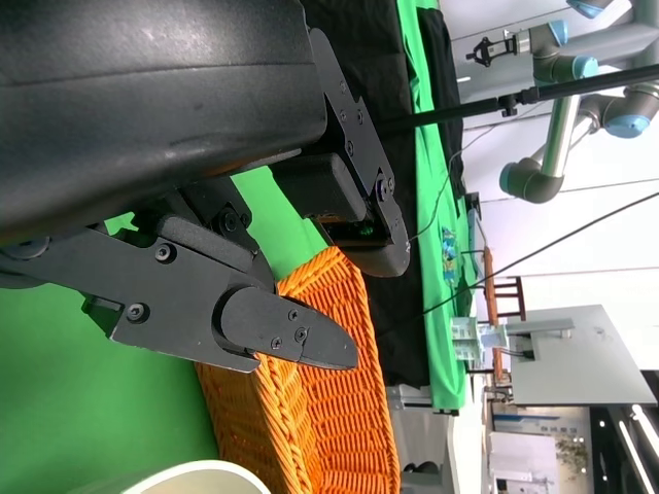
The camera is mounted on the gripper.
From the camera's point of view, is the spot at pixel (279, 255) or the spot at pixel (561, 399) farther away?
The spot at pixel (561, 399).
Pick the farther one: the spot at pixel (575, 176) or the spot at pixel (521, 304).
The spot at pixel (575, 176).
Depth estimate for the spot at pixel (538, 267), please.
About 193 cm.
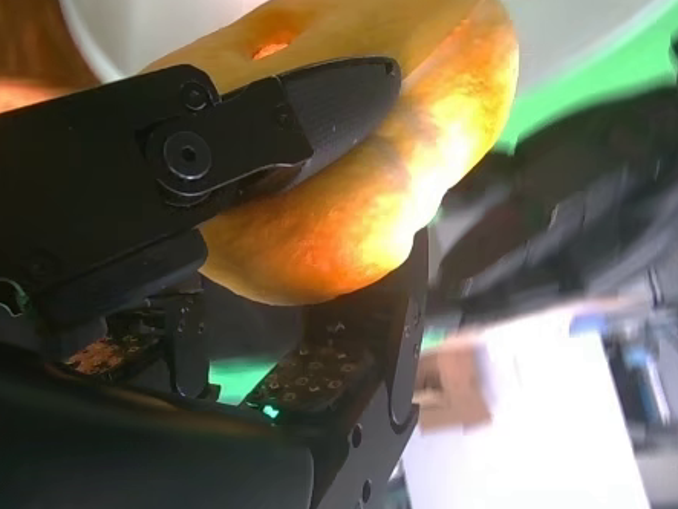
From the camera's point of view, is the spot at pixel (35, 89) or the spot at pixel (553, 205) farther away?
The spot at pixel (553, 205).
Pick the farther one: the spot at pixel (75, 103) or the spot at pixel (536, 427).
The spot at pixel (536, 427).
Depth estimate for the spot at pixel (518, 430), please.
About 217 cm.
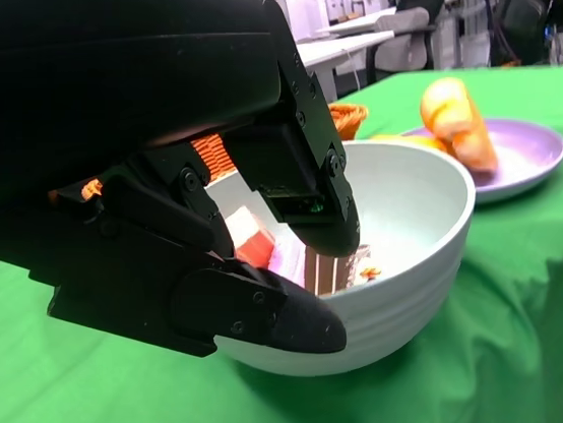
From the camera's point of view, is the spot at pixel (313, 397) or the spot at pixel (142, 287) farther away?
The spot at pixel (313, 397).
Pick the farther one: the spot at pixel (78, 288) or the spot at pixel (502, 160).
The spot at pixel (502, 160).
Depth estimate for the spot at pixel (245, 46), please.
About 8 cm.
